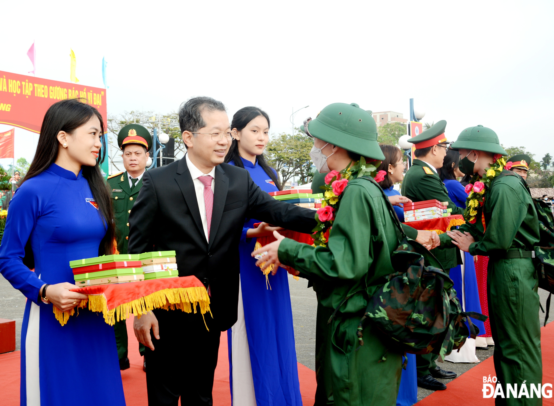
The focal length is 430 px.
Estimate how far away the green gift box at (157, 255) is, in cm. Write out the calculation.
Edges: (139, 256), (175, 253)
True size ≈ 16.5 cm
Size in the image = √((175 − 139)² + (256 − 253)²) = 36 px
Depth = focal length × true size ÷ size in the image = 430 × 16.5 ÷ 36 = 197.1 cm
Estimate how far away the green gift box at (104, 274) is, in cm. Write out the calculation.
Edges: (73, 277), (142, 270)
True size ≈ 29.9 cm
Size in the image = √((142 − 73)² + (277 − 270)²) = 69 px
Depth = focal length × true size ÷ size in the image = 430 × 29.9 ÷ 69 = 186.3 cm
